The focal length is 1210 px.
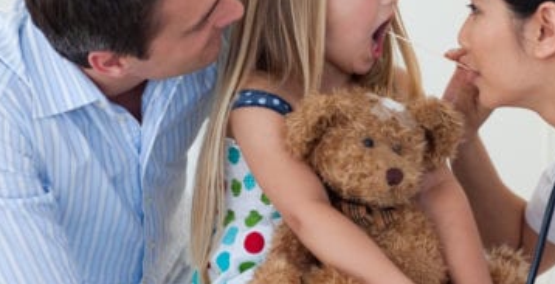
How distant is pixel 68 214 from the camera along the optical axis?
203 centimetres

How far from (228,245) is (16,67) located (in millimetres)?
438

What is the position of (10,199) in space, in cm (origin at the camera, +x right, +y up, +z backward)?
(-40, -9, -184)

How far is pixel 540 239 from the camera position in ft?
5.51

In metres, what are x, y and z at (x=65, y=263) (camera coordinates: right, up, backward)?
(-0.32, -0.18, -1.88)

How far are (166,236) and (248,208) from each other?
32cm

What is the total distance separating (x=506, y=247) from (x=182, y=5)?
641mm

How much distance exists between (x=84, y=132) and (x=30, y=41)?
172 millimetres

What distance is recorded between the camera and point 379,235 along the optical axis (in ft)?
5.88

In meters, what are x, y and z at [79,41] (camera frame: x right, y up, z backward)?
(-0.31, 0.16, -1.90)

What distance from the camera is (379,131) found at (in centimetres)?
176

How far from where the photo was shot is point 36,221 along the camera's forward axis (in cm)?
185

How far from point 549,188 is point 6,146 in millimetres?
916

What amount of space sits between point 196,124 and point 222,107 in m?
0.25

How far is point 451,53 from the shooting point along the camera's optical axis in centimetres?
186

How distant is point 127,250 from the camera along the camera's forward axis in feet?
6.91

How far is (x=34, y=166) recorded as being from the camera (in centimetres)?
192

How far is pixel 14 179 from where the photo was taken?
185cm
